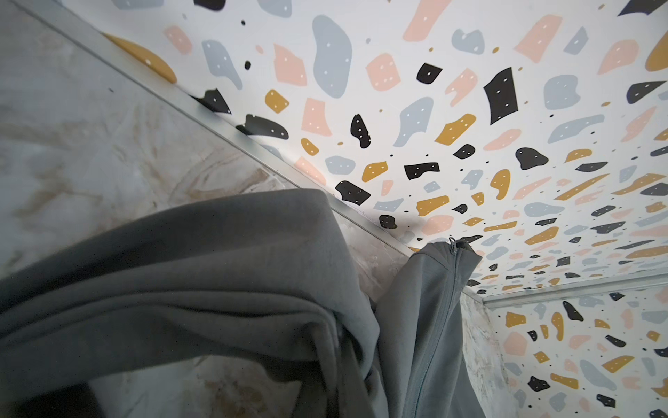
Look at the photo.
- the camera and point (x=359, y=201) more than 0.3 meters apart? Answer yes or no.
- Yes.
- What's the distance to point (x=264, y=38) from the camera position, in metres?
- Approximately 0.186 meters.
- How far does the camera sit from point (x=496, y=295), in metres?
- Approximately 0.720 meters.
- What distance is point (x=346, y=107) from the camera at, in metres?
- Approximately 0.235 meters.
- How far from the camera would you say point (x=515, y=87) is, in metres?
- Approximately 0.215 meters.
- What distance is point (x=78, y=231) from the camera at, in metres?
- Approximately 0.127 meters.
